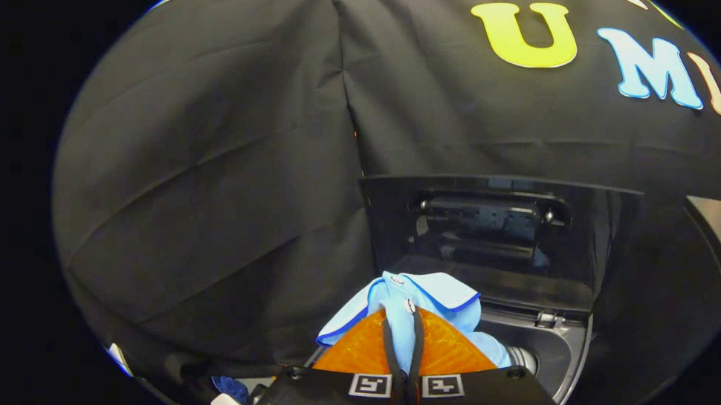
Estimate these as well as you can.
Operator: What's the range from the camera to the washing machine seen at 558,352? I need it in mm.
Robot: about 178 mm
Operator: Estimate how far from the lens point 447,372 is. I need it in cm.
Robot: about 6.7 cm
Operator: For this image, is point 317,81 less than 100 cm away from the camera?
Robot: yes
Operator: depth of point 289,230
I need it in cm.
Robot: about 71.4 cm
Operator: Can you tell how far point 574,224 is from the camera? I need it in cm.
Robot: about 17.7 cm
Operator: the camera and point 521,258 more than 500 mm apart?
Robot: no
